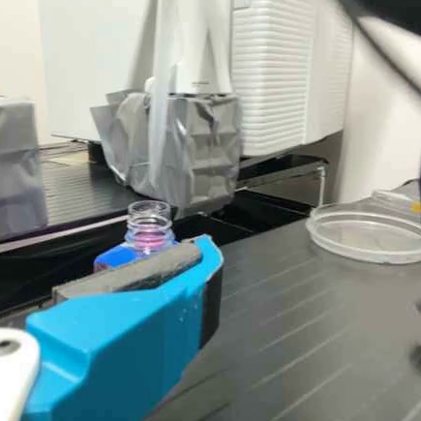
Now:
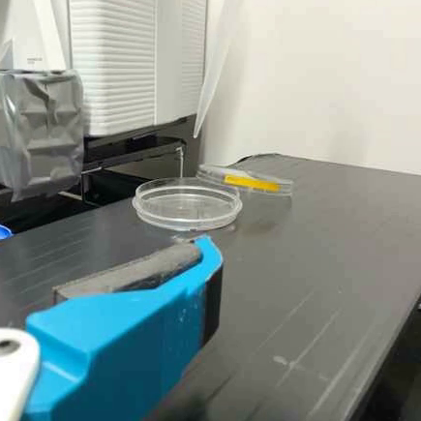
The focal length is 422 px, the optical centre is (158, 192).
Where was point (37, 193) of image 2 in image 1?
[197, 211]
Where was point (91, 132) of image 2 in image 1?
[245, 152]
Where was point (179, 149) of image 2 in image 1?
[321, 169]
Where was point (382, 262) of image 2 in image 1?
out of view
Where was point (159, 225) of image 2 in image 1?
[339, 254]
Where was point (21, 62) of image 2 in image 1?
[184, 86]
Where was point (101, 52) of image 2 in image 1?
[260, 73]
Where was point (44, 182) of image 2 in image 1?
[202, 201]
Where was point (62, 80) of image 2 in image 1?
[226, 103]
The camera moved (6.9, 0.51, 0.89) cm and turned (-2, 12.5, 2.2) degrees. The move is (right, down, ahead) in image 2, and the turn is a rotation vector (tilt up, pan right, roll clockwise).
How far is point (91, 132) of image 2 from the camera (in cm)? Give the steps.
In image 1: (245, 152)
Lens distortion: small
Corrected for the turn = (245, 152) rotated by (2, -12.5, -2.2) degrees = (150, 136)
Parallax in x = 150 - 91 = 59 px
Pixels from centre = 150 - 158 = -8 px
Depth = (focal length * move right - pixels from centre * move ahead) / parallax = (422 * 6.9 - (-8) * 0.89) / 59 = (2911.8 - (-7.12)) / 59 = 2918.92 / 59 = 49.5 cm
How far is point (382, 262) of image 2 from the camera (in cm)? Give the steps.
In image 1: out of view, so can't triangulate
Estimated depth ≈ 28.5 cm
